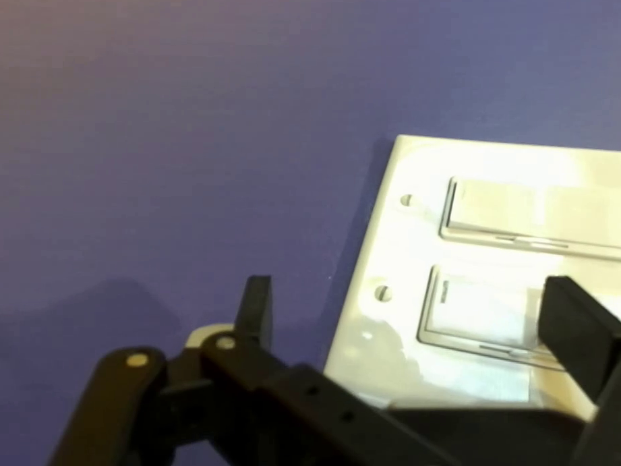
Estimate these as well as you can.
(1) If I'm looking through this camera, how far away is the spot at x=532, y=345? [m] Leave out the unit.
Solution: 0.16
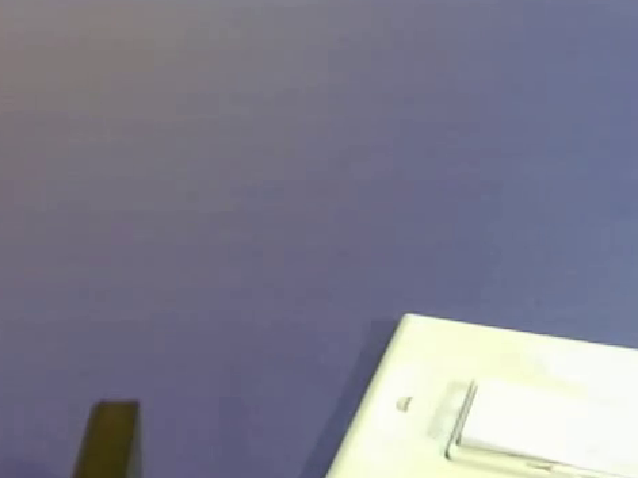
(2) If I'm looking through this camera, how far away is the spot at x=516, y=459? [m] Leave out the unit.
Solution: 0.27
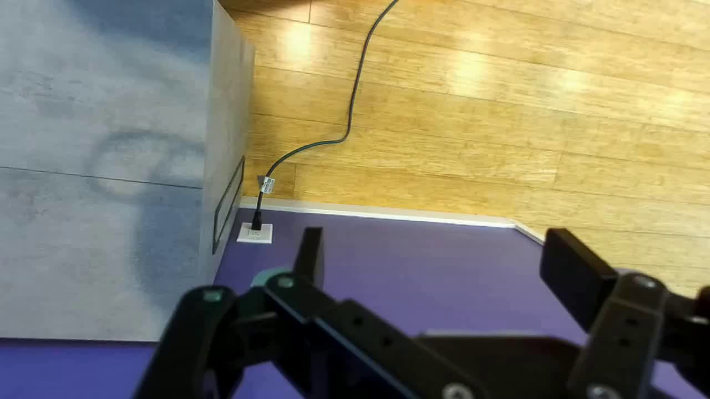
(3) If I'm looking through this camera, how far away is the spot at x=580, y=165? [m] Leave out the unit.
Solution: 1.37
